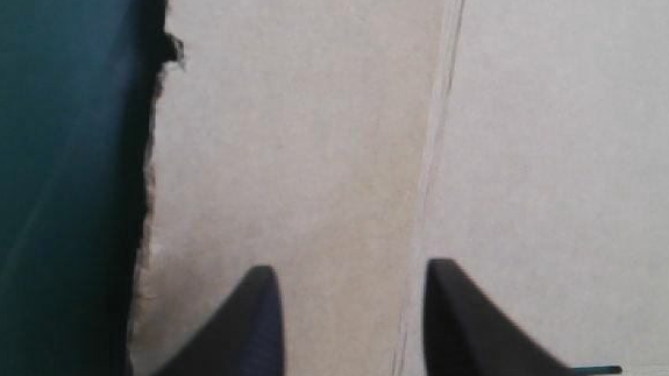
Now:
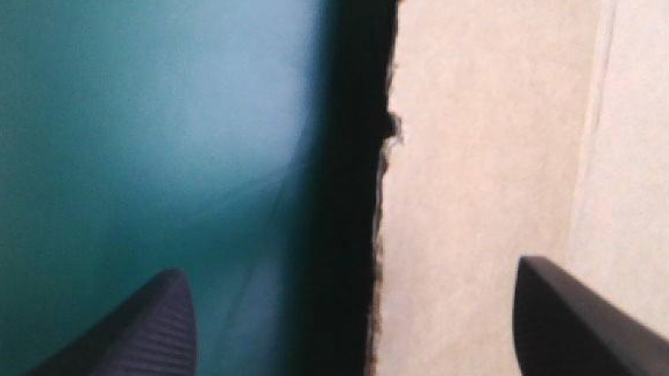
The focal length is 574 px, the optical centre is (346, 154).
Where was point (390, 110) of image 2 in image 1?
[167, 31]
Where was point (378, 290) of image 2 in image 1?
[149, 223]
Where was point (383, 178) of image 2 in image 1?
[156, 103]
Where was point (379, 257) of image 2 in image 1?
[151, 188]
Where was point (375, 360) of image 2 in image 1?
[141, 296]
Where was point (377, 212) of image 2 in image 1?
[149, 139]
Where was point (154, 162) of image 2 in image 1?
out of view
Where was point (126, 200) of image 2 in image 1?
out of view
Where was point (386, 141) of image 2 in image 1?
[164, 65]
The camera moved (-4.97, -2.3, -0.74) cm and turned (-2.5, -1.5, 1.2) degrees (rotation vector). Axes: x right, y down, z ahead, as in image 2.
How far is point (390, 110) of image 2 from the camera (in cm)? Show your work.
In image 1: (167, 31)
Lens distortion: small
Corrected for the turn = (167, 31) rotated by (2.5, 1.5, -1.2) degrees = (179, 9)
Disparity in x = 179 - 390 = -211 px
Pixels from centre = 179 - 346 = -167 px
Depth = (focal length * move right - pixels from centre * move ahead) / disparity = (574 * (-4.97) - (-167) * (-0.74)) / (-211) = (-2852.78 - 123.58) / (-211) = -2976.36 / (-211) = 14.1 cm
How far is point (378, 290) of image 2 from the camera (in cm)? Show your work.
In image 1: (149, 223)
Lens distortion: small
Corrected for the turn = (149, 223) rotated by (2.5, 1.5, -1.2) degrees = (168, 201)
Disparity in x = 168 - 378 = -210 px
Pixels from centre = 168 - 346 = -178 px
Depth = (focal length * move right - pixels from centre * move ahead) / disparity = (574 * (-4.97) - (-178) * (-0.74)) / (-210) = (-2852.78 - 131.72) / (-210) = -2984.5 / (-210) = 14.2 cm
